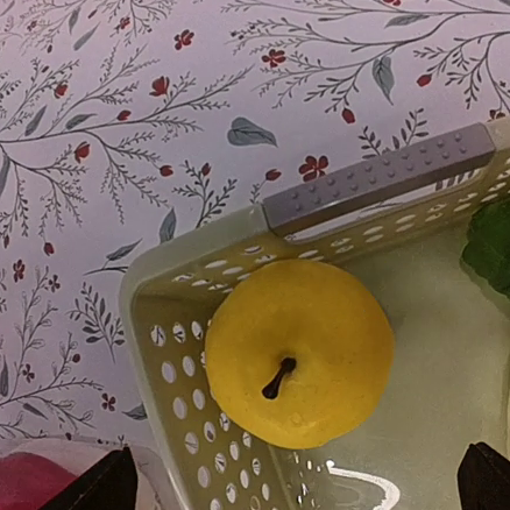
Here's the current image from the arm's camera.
- Can you tell how far the grey handle is from the camera? (in millimeters) Tell me briefly.
- It's roughly 121 mm from the lens.
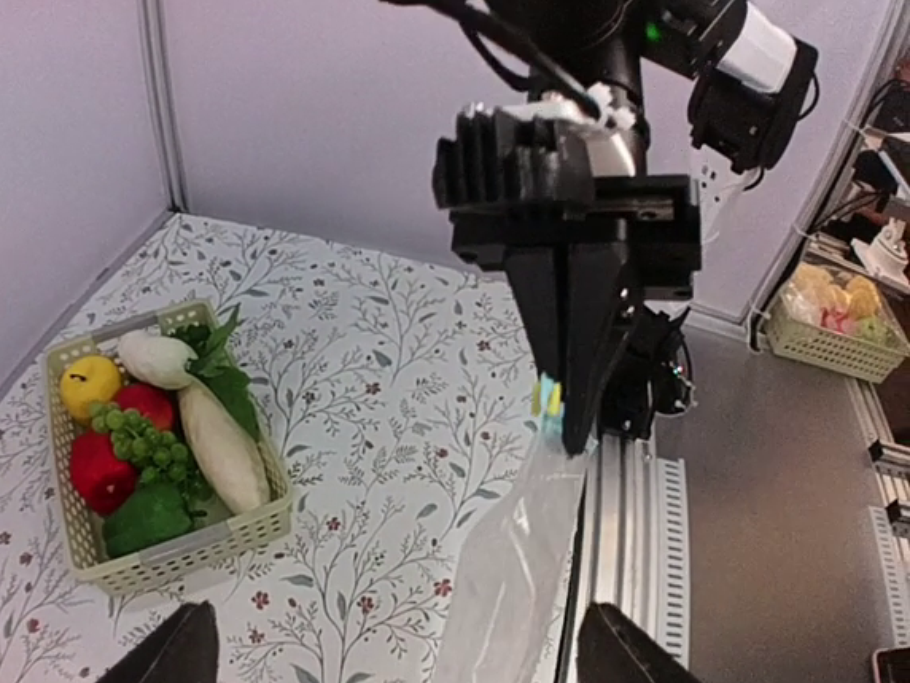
- Can you tell how far the white radish located at 226,452 is from the camera? (in millimeters) Tell me briefly.
- It's roughly 486 mm from the lens.
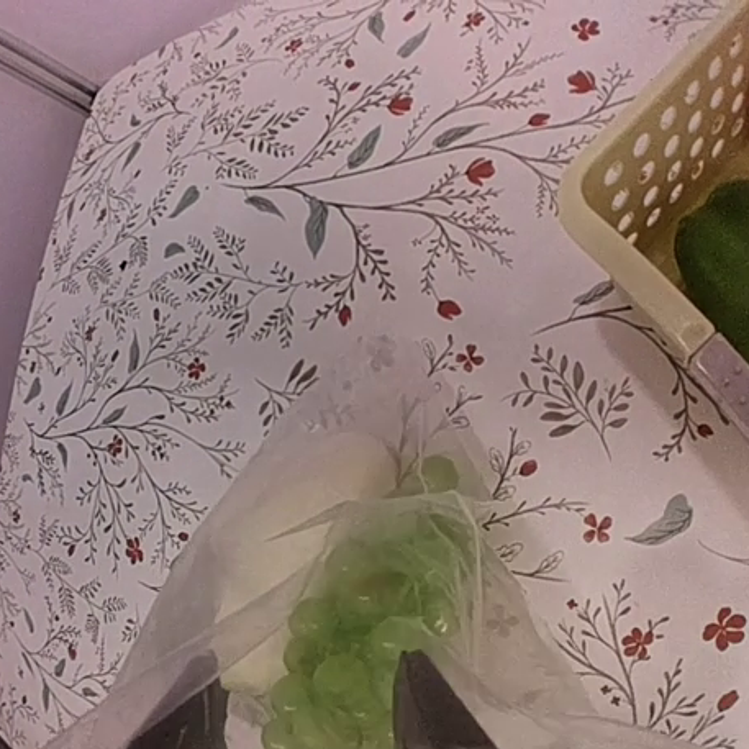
- Can you tell how far the lattice basket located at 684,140 is from the camera? (in millimeters) Tell me briefly.
- It's roughly 151 mm from the lens.
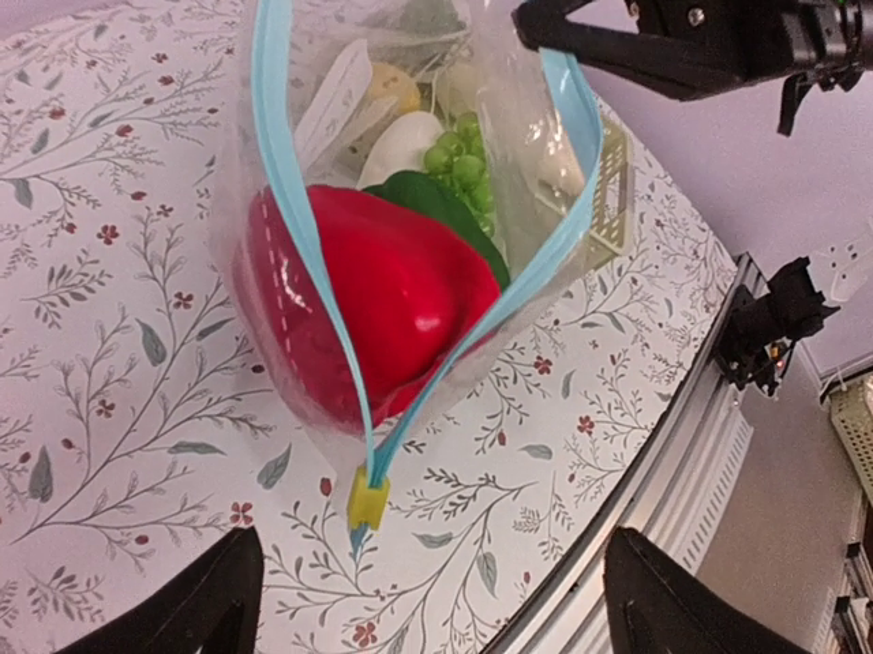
- Can you tell how far the red pepper is from the camera? (in millimeters) Tell me briefly.
- It's roughly 123 mm from the lens.
